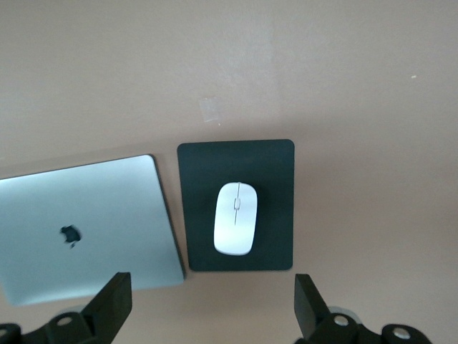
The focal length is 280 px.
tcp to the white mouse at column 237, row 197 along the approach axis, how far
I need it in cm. 22.9 centimetres from the fingertips.
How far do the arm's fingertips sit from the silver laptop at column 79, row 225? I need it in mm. roughly 330 millimetres
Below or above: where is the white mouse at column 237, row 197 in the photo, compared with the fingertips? In the photo, the white mouse at column 237, row 197 is above the fingertips.
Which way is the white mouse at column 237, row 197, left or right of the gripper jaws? It's right for the white mouse at column 237, row 197.
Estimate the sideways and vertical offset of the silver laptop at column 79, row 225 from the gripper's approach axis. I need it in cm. Shift 21.8 centimetres to the left and 3.5 centimetres down.
